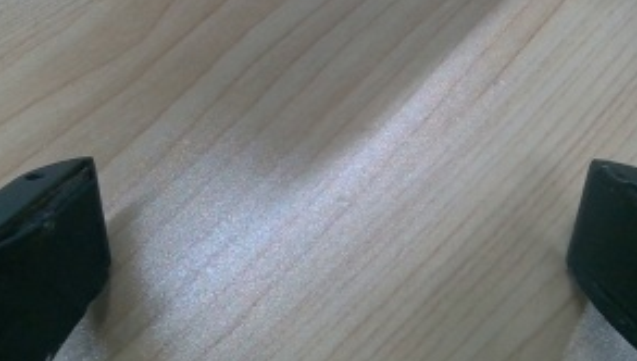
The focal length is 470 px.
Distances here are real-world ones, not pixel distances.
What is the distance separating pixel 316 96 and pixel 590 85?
68mm

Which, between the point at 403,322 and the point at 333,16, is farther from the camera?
the point at 333,16

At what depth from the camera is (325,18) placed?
0.122m

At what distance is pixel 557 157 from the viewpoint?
10.9 cm

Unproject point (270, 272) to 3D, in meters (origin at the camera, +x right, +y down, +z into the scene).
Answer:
(-0.010, 0.019, 0.096)

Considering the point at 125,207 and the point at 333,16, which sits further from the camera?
the point at 333,16

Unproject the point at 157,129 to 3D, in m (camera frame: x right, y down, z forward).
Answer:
(-0.037, -0.012, 0.108)

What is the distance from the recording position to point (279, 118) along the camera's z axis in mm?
110

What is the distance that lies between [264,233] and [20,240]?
0.152 feet

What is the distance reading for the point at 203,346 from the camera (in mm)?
90

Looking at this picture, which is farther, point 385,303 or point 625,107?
point 625,107

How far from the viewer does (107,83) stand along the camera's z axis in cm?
11.2

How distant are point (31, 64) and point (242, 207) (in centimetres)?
6.5

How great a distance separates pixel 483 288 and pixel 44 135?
4.00 inches

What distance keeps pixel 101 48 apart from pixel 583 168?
118mm

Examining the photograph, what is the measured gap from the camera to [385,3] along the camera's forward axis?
125 millimetres

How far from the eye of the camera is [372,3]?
0.409ft

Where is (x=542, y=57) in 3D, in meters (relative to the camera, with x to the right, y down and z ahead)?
(0.056, -0.031, 0.120)

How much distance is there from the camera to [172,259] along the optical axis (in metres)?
0.096

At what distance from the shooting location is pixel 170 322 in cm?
9.1
